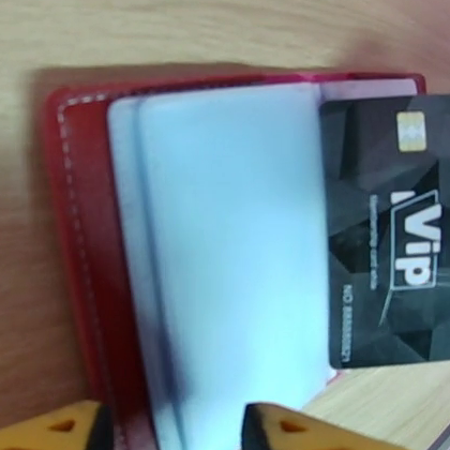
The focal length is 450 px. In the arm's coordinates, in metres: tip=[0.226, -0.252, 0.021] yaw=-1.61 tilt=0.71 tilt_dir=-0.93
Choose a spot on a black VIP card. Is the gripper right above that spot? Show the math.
Black VIP card: pixel (405, 228)
Going straight down, the gripper lands at: (156, 402)
Error right in the image ≈ 0.073 m
Error up in the image ≈ 0.038 m
Image right, in the arm's axes = (cos(yaw), sin(yaw)) = (cos(-1.61), sin(-1.61)) = (-0.039, -0.999)
Image up, in the arm's axes = (-sin(yaw), cos(yaw)) = (0.999, -0.039)
Move = error right × image right + error up × image up = 0.073 × (-0.039, -0.999) + 0.038 × (0.999, -0.039) = (0.035, -0.074) m
New position = tip + move = (0.226, -0.252) + (0.035, -0.074) = (0.261, -0.326) m
Length of the move = √(0.035² + (-0.074)²) = 0.082 m
Lined up (within 0.02 m)? 0.082 ≥ 0.02, so no
